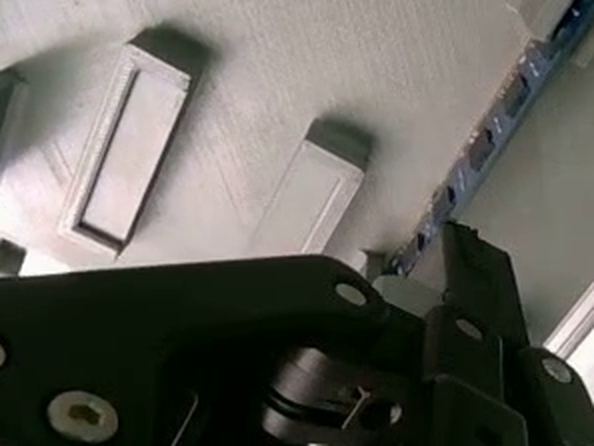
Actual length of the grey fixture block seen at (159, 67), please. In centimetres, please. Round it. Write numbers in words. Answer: Six centimetres.
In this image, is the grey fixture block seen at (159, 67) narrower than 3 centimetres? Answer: Yes.
